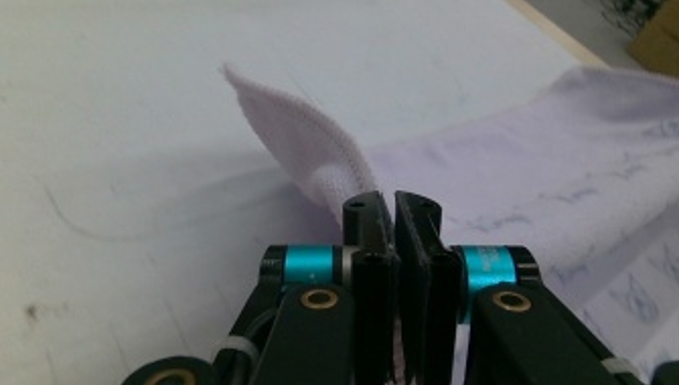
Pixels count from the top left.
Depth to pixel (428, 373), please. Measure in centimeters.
8.1
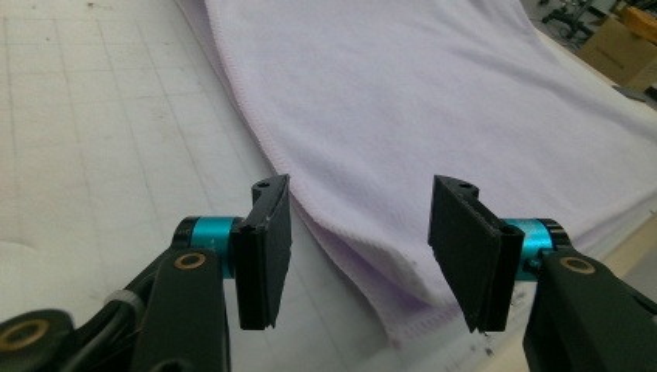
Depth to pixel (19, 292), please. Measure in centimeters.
10.0
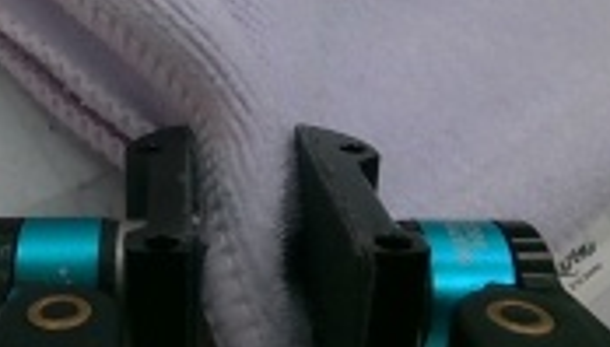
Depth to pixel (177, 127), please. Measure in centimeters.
9.4
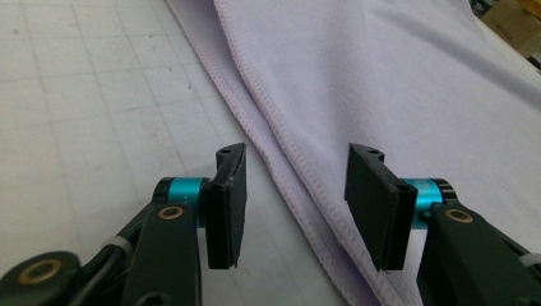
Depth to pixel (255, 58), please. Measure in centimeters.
16.2
